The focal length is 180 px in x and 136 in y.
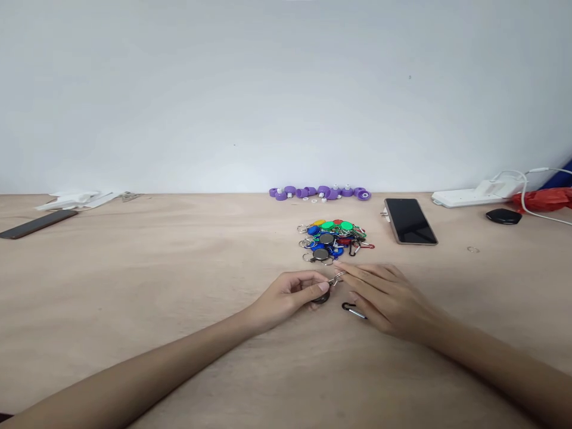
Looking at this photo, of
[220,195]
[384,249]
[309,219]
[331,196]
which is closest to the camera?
[384,249]

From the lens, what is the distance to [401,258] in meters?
0.345

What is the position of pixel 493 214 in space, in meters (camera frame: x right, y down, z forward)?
(0.516, -0.001, 0.419)

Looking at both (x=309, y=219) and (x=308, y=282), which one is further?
(x=309, y=219)

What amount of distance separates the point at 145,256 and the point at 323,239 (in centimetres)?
38.3

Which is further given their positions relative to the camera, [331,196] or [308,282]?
[331,196]

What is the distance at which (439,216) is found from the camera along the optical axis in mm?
441

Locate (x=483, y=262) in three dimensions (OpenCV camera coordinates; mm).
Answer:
(371, 119, 320)

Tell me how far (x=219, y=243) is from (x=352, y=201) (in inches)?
15.86

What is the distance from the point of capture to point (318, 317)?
0.876 ft

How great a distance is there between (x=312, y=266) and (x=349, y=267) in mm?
104

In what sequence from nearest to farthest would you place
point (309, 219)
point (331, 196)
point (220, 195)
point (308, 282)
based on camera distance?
point (308, 282)
point (309, 219)
point (331, 196)
point (220, 195)

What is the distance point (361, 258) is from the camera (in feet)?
1.159

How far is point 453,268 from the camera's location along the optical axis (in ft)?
1.024

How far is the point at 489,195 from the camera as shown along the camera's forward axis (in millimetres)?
471

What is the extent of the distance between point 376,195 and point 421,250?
279 mm

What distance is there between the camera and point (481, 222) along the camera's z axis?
1.337 ft

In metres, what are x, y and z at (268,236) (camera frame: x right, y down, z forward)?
(-0.038, 0.068, 0.438)

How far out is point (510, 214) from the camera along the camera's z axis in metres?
0.402

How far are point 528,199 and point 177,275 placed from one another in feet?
2.664

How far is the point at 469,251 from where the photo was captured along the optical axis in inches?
13.52

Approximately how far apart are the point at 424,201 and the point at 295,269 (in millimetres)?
469
